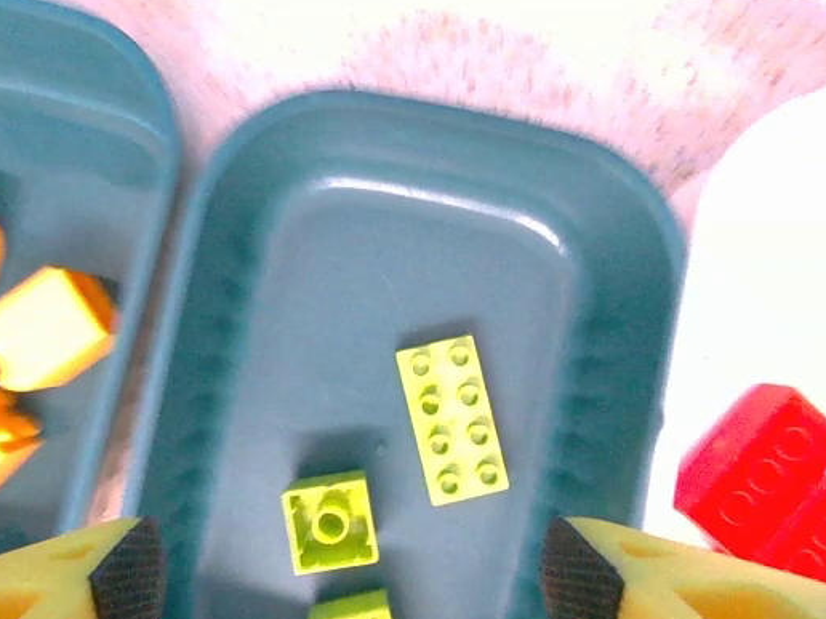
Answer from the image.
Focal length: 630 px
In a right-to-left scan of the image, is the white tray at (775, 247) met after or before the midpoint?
before
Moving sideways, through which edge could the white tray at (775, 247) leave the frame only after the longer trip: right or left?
left
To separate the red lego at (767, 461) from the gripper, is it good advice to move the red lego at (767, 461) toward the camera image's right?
yes
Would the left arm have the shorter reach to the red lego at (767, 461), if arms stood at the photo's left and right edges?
no
